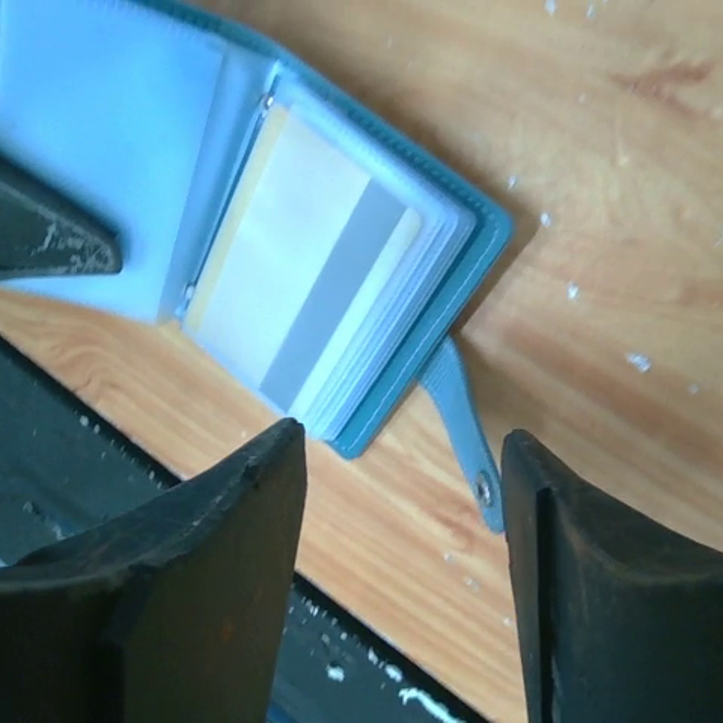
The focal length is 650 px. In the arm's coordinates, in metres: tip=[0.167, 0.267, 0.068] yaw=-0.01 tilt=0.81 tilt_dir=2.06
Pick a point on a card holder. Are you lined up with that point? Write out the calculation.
Card holder: pixel (312, 240)
Going straight down, the gripper lands at: (490, 385)
Offset right in the image ≈ -0.045 m
Offset up in the image ≈ 0.044 m
Image right, in the arm's axes = (cos(yaw), sin(yaw)) = (cos(-0.01), sin(-0.01)) = (1.000, -0.010)
Image up, in the arm's axes = (-sin(yaw), cos(yaw)) = (0.010, 1.000)
Move = offset right · image right + offset up · image up = -0.045 · (1.000, -0.010) + 0.044 · (0.010, 1.000) = (-0.045, 0.044) m
Goal = tip + move = (0.167, 0.267) + (-0.045, 0.044) = (0.122, 0.311) m
Length of the move = √((-0.045)² + 0.044²) = 0.063 m
Lined up (within 0.02 m)? 0.063 ≥ 0.02, so no
